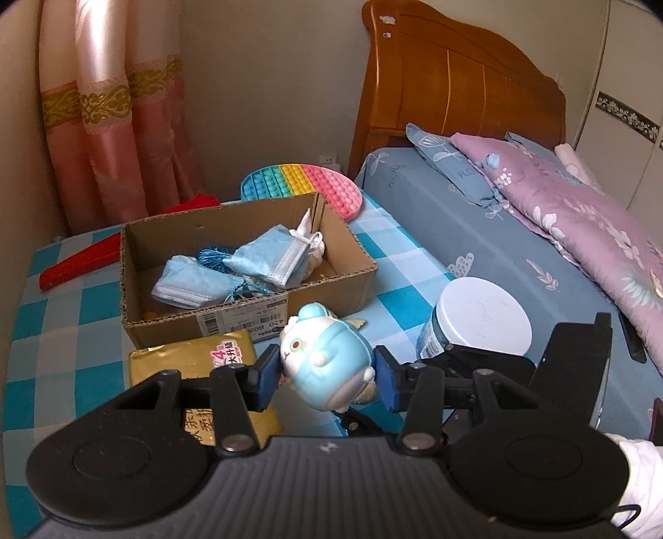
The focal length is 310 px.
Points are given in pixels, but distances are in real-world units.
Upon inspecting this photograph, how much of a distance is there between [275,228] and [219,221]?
75 millimetres

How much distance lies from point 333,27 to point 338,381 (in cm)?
116.3

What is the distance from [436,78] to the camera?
3.193 feet

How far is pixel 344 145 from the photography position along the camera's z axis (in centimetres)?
120.5

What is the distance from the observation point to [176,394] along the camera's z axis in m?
0.077

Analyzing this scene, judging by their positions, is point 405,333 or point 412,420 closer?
point 412,420

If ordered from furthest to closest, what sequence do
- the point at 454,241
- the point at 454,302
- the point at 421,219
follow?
the point at 421,219, the point at 454,241, the point at 454,302

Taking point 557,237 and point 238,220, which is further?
point 557,237

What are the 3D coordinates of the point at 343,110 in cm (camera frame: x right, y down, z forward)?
(5.9, -66.0, 108.4)

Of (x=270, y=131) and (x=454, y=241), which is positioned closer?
(x=454, y=241)

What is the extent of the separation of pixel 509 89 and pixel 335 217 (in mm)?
1535

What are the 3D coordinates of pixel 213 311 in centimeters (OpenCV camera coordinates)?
(-8.5, 2.5, 21.5)

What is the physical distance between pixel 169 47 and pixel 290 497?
769 mm

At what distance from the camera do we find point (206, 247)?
1.066 ft

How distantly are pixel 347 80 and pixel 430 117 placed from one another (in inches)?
14.03

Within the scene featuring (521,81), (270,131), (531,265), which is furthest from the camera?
(521,81)

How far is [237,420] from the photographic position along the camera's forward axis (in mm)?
67

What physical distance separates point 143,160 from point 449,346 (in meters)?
0.557

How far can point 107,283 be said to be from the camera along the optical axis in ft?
0.962

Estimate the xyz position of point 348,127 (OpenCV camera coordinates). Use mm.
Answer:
(83, -612, 1150)

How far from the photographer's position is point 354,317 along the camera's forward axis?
1.037 feet

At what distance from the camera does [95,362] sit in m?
0.223

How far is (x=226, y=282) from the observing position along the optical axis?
10.69 inches
